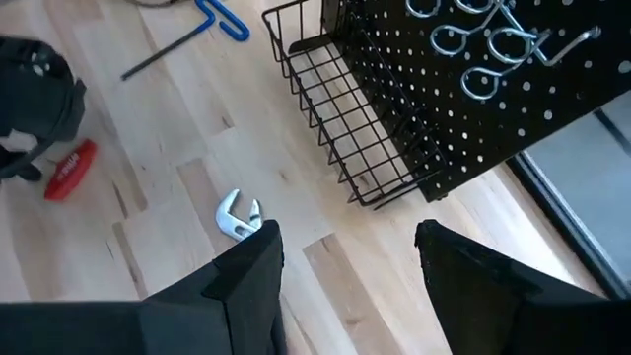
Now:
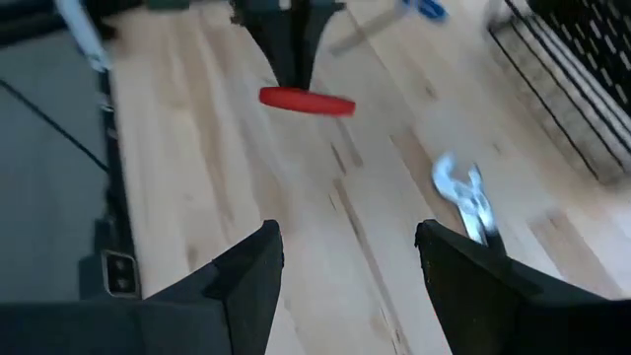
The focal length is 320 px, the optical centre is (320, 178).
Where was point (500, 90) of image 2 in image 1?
[294, 114]
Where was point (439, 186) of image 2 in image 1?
[220, 224]
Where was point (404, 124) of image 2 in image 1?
[194, 157]
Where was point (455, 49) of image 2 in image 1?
[256, 70]
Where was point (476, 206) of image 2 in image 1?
hidden
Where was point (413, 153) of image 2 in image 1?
[201, 188]
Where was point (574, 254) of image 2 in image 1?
[340, 275]
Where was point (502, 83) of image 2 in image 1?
[297, 106]
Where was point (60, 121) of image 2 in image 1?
out of view
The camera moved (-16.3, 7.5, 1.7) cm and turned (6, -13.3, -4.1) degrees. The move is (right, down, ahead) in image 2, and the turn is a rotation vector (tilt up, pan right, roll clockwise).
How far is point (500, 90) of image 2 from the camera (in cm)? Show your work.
Match in image 1: (294, 114)
Lens distortion: small
Without the rotation = (294, 114) rotated by (-6, 13.3, 4.1) degrees = (372, 149)
Disparity in x = 372 - 500 = -128 px
Pixels from centre = 372 - 320 = 52 px
Depth = (focal length * move right - pixels from centre * move ahead) / disparity = (320 * (-16.3) - 52 * 1.7) / (-128) = (-5216 - 88.4) / (-128) = -5304.4 / (-128) = 41.4 cm
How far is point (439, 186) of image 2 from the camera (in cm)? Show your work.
Match in image 1: (220, 224)
Lens distortion: small
Without the rotation = (220, 224) rotated by (-6, 13.3, 4.1) degrees = (292, 252)
Disparity in x = 292 - 439 = -147 px
Pixels from centre = 292 - 320 = -28 px
Depth = (focal length * move right - pixels from centre * move ahead) / disparity = (320 * (-16.3) - (-28) * 1.7) / (-147) = (-5216 - (-47.6)) / (-147) = -5168.4 / (-147) = 35.2 cm
